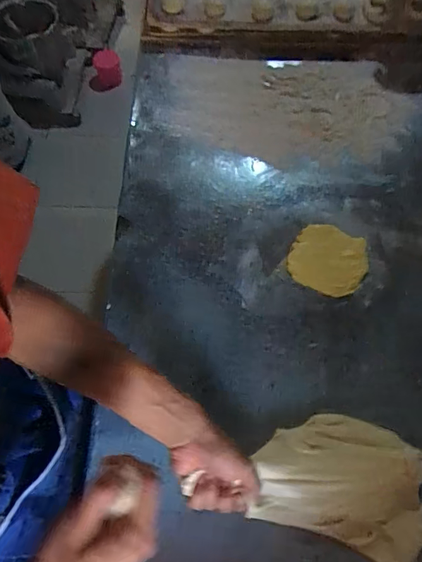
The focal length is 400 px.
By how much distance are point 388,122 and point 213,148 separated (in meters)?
0.339

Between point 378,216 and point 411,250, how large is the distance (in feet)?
0.245

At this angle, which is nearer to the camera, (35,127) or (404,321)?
(404,321)

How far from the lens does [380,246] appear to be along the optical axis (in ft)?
2.063

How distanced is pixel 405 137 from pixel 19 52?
2.199 m

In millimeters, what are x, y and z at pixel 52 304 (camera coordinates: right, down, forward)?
(-165, 24, 412)

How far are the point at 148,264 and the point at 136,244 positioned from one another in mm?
43

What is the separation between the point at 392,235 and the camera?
63.7 cm

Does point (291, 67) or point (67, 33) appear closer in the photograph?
point (291, 67)

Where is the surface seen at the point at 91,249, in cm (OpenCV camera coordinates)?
(-52.8, -14.2, 176.1)

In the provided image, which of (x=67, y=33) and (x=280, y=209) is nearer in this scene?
(x=280, y=209)

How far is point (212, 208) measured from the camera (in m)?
0.650

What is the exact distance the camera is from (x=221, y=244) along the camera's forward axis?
625 mm

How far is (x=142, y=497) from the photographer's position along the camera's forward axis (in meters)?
0.299

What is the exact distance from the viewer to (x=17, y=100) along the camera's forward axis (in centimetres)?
220.8

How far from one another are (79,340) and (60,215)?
1506 millimetres

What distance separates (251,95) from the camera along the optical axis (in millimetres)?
751

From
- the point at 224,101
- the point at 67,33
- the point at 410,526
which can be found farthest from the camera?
the point at 67,33

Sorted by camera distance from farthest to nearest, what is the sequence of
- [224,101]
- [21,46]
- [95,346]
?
[21,46]
[224,101]
[95,346]

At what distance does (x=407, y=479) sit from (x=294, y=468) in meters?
0.138

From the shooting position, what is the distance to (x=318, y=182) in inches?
26.47

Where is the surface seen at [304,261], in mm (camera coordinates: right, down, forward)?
(145, -31, 614)

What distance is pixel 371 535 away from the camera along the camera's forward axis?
0.465 metres
